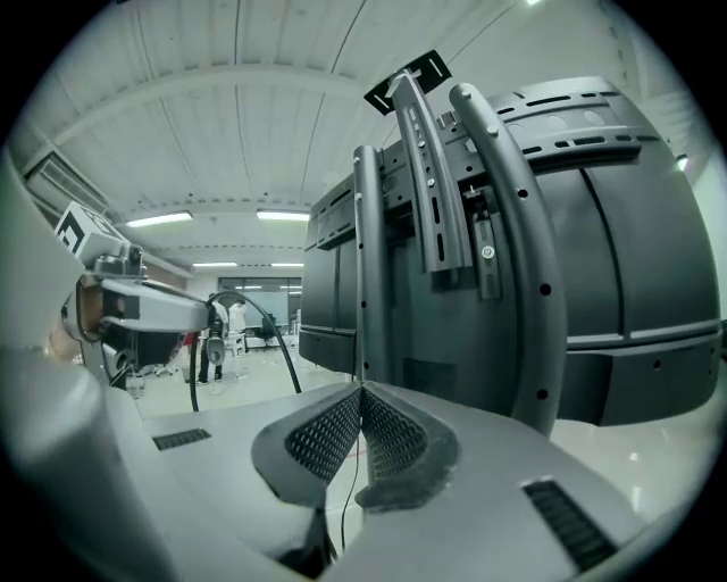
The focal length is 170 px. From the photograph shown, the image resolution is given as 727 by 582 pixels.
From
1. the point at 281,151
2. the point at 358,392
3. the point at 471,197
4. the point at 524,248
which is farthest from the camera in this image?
the point at 281,151

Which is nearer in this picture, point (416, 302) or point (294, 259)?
point (416, 302)

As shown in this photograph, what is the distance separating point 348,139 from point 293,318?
15.592ft

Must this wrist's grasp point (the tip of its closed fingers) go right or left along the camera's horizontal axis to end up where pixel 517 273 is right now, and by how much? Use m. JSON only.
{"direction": "right", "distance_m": 0.150}

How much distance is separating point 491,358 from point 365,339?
0.572 ft

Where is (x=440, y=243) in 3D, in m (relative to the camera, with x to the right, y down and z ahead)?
(0.101, -0.074, 0.221)

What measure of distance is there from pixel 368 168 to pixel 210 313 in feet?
1.039

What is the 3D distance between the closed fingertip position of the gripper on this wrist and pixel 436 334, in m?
0.187

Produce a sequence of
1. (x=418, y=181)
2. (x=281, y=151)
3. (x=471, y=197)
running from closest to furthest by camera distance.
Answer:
(x=471, y=197) < (x=418, y=181) < (x=281, y=151)

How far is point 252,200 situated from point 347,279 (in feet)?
8.611

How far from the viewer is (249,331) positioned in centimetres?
471.2

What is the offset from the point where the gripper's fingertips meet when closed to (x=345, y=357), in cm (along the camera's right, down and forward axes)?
(-4.5, 9.4, 30.8)

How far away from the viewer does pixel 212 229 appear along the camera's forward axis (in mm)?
2506

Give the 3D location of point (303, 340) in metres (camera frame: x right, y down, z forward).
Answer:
(-0.229, 0.155, 0.601)

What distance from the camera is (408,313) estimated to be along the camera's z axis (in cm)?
29.9

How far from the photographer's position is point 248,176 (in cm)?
158.2

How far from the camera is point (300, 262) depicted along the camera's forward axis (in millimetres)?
4293

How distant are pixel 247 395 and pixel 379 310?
2.889m

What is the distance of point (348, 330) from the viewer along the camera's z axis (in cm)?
41.9

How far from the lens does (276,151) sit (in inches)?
52.66

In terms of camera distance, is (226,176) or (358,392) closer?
(358,392)

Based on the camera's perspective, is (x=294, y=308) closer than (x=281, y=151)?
No

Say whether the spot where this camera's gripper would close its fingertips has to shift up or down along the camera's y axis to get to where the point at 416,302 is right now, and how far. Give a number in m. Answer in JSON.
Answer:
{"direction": "up", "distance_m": 0.044}

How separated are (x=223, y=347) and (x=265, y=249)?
8.113 ft

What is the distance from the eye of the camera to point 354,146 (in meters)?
1.402

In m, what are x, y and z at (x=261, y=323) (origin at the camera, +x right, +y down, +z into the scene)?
(-3.251, 0.789, 4.868)

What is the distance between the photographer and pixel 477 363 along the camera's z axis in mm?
205
